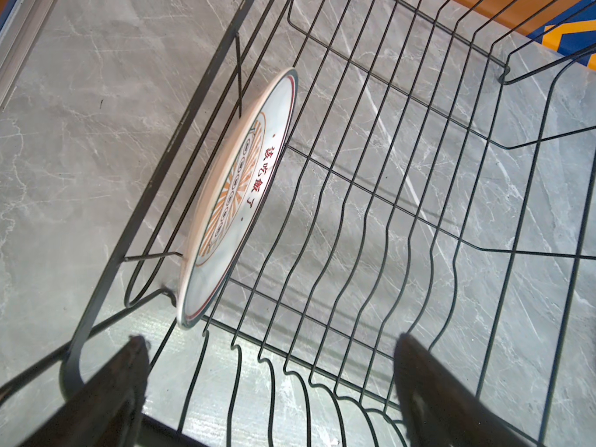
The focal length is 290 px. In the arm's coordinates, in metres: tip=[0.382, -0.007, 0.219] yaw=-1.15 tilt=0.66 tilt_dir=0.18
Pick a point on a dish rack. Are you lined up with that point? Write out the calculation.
Dish rack: at (372, 248)
Spot straight below the gripper: (231, 278)
Gap right in the image: about 0.150 m
Gap up in the image: about 0.025 m
Image right, in the arm's axes = (cos(yaw), sin(yaw)) = (cos(-1.15), sin(-1.15)) = (0.408, -0.913)
Image up, in the arm's axes = (-sin(yaw), cos(yaw)) = (0.913, 0.408)
Move = gap right * image right + gap up * image up = 0.150 * (0.408, -0.913) + 0.025 * (0.913, 0.408) = (0.084, -0.127) m
Target = tip + move = (0.382, -0.007) + (0.084, -0.127) = (0.466, -0.134) m
Distance to move = sqrt(0.084^2 + (-0.127)^2) = 0.152 m
Lined up (within 0.02 m)? 0.152 >= 0.02, so no
